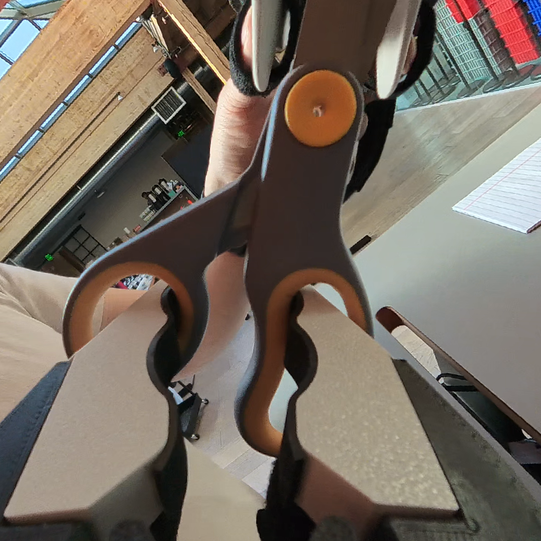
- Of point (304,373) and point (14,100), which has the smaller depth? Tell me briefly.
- Looking at point (304,373) and point (14,100), the camera sits closer to point (304,373).
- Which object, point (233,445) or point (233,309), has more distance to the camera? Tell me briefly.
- Checking point (233,445) against point (233,309), the farther from the camera turns out to be point (233,445).
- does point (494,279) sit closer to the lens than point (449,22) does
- Yes.
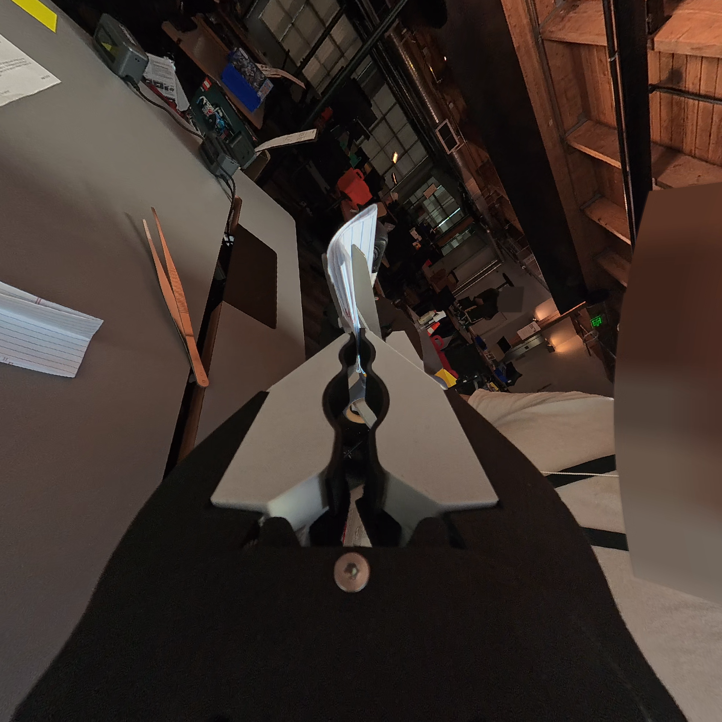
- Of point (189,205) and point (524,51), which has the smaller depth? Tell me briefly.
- Looking at point (189,205) and point (524,51), the camera sits closer to point (189,205).
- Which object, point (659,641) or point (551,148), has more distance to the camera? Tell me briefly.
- Checking point (659,641) against point (551,148), the farther from the camera turns out to be point (551,148).
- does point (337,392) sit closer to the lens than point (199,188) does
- Yes.
